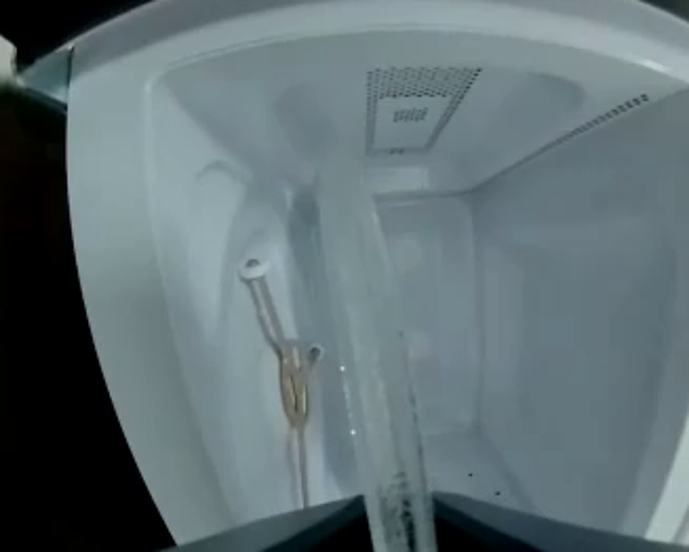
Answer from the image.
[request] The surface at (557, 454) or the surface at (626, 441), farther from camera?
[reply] the surface at (557, 454)
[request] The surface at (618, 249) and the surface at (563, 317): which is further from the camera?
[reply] the surface at (563, 317)
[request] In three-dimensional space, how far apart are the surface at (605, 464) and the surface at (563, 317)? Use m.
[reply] approx. 0.114 m
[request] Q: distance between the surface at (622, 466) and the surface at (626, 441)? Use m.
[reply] approx. 0.018 m
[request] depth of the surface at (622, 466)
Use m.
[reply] approx. 0.128 m
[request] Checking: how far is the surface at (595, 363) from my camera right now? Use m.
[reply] approx. 0.171 m
